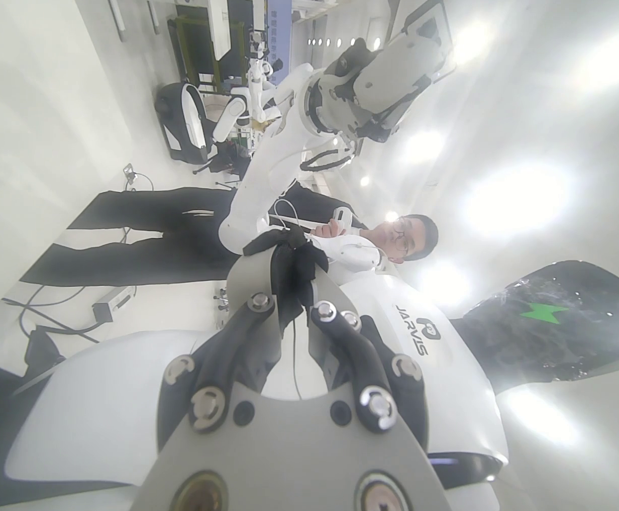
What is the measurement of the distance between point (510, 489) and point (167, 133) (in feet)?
16.469

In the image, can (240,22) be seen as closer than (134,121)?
No

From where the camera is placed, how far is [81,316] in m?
1.160

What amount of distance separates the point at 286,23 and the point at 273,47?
502mm

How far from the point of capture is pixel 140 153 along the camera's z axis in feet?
5.610

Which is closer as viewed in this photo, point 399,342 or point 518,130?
point 399,342

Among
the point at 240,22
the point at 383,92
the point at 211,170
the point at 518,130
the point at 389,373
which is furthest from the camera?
the point at 518,130

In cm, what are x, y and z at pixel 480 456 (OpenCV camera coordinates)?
(18.4, 21.8, 25.7)

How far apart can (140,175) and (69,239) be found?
85.0 centimetres

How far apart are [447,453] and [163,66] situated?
3134mm

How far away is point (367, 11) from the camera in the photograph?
5.411 m

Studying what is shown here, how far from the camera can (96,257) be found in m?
0.808

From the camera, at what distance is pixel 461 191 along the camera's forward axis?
15.204 feet

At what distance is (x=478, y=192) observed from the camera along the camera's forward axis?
14.540ft

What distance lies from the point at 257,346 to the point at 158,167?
8.199 feet

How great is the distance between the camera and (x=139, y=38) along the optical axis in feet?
5.541

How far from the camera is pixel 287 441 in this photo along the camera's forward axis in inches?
2.18

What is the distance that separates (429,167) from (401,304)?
566.1cm

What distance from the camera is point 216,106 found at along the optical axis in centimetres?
276.9

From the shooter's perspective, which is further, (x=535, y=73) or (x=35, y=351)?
(x=535, y=73)

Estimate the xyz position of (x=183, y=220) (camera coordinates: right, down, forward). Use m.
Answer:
(-0.480, -0.131, 0.823)

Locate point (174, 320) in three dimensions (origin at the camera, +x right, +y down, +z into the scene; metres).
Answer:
(-1.400, 0.671, 2.266)

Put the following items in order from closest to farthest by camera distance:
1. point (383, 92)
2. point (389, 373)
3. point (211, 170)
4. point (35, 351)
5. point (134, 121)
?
1. point (389, 373)
2. point (383, 92)
3. point (35, 351)
4. point (134, 121)
5. point (211, 170)
